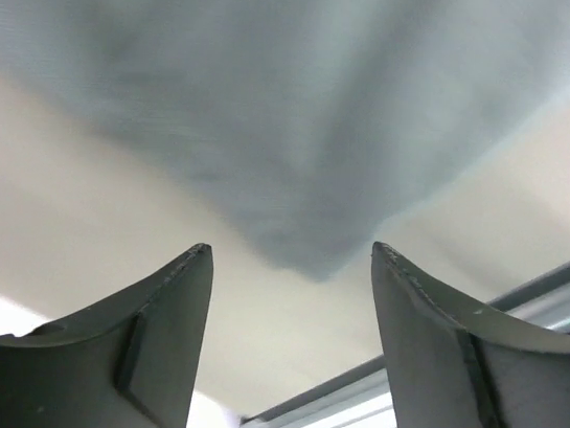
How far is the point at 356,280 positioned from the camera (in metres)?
0.221

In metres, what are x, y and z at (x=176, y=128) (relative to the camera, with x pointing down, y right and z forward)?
(-0.036, -0.046, 0.171)

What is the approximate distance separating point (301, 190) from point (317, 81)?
5.2cm

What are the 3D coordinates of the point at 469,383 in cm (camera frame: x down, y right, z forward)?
(2.8, 3.0, 6.8)

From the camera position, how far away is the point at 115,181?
7.61 inches

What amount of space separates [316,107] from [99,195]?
0.115m

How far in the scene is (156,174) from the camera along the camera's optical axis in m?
0.188

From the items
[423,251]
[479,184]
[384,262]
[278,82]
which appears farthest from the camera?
[423,251]

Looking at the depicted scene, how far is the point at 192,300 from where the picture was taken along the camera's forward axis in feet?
0.402

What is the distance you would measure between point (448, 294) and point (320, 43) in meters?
0.095

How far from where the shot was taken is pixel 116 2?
14.0 cm

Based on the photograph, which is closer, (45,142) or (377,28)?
(377,28)

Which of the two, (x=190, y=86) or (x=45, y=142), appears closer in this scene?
(x=190, y=86)

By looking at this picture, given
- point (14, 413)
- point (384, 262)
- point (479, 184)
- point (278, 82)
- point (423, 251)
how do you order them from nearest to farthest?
point (14, 413)
point (384, 262)
point (278, 82)
point (479, 184)
point (423, 251)

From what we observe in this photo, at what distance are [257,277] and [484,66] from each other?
0.489ft

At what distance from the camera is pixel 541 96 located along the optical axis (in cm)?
14.6

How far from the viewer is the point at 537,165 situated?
165 millimetres

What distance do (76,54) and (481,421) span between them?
17.1 cm

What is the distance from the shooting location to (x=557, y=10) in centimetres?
12.7

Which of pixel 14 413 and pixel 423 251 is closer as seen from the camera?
pixel 14 413

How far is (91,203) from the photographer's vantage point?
0.204 metres

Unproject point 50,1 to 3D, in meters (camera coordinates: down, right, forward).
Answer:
(-0.075, -0.083, 0.142)

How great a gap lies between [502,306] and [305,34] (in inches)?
6.98
